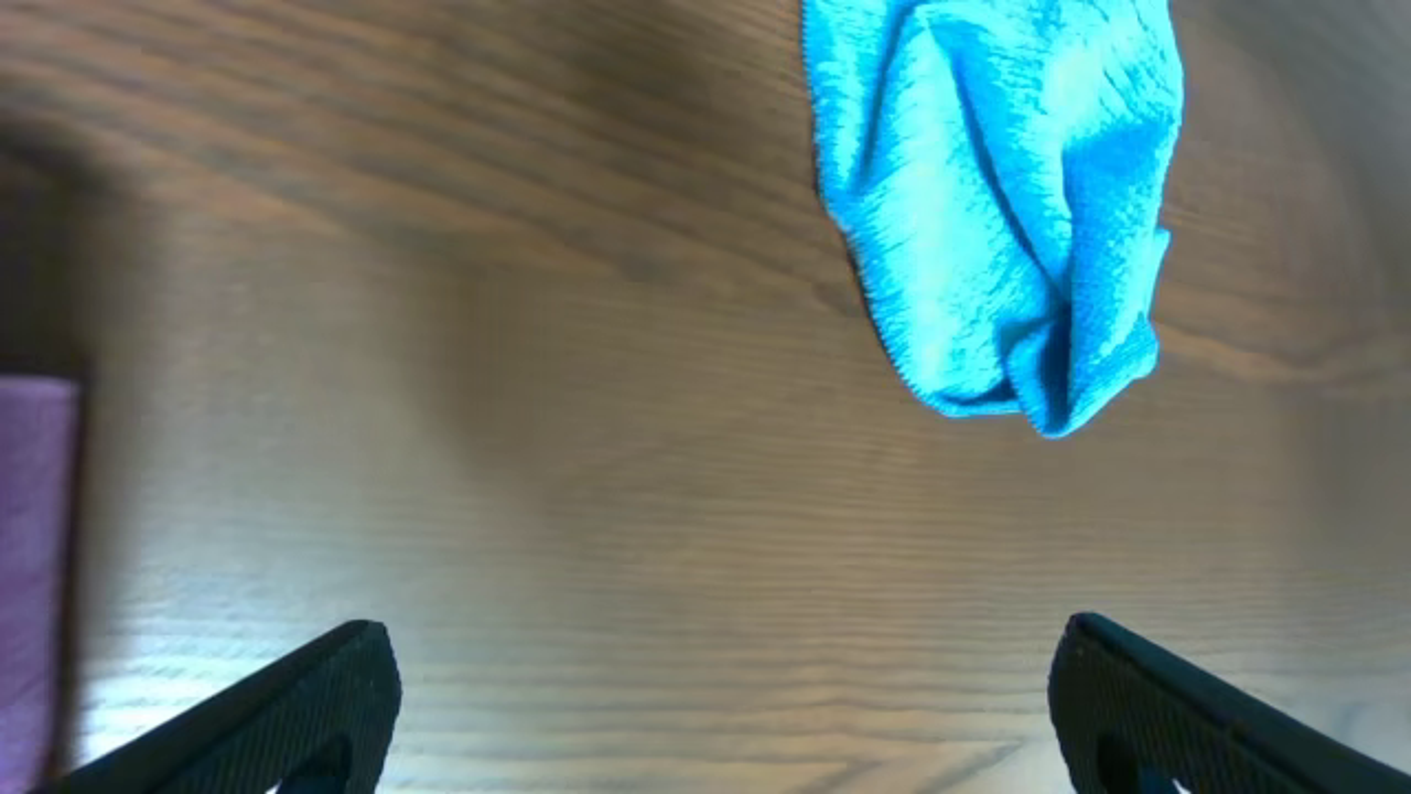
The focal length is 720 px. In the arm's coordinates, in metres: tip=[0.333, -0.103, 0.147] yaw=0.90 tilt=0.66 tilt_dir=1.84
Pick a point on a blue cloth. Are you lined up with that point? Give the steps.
Blue cloth: pixel (997, 102)
Where the gripper would land if lowered vertically: (513, 524)
Error right in the picture ≈ 0.189 m
Error up in the picture ≈ 0.172 m
Picture right, in the arm's axes = (cos(yaw), sin(yaw)) = (cos(0.90), sin(0.90)) = (0.622, 0.783)
Picture up, in the arm's axes = (-sin(yaw), cos(yaw)) = (-0.783, 0.622)
Move = error right * picture right + error up * picture up = 0.189 * (0.622, 0.783) + 0.172 * (-0.783, 0.622) = (-0.017, 0.255) m
Goal = tip + move = (0.333, -0.103) + (-0.017, 0.255) = (0.316, 0.152) m
Length of the move = sqrt((-0.017)^2 + 0.255^2) = 0.256 m
Lined up (within 0.02 m)? 0.256 >= 0.02, so no
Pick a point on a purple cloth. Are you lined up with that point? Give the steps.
Purple cloth: pixel (36, 398)
Where the gripper would land if lowered vertically: (513, 524)
Error right in the picture ≈ -0.119 m
Error up in the picture ≈ 0.037 m
Picture right, in the arm's axes = (cos(yaw), sin(yaw)) = (cos(0.90), sin(0.90)) = (0.622, 0.783)
Picture up, in the arm's axes = (-sin(yaw), cos(yaw)) = (-0.783, 0.622)
Move = error right * picture right + error up * picture up = -0.119 * (0.622, 0.783) + 0.037 * (-0.783, 0.622) = (-0.103, -0.070) m
Goal = tip + move = (0.333, -0.103) + (-0.103, -0.070) = (0.230, -0.173) m
Length of the move = sqrt((-0.103)^2 + (-0.070)^2) = 0.125 m
Lined up (within 0.02 m)? 0.125 >= 0.02, so no
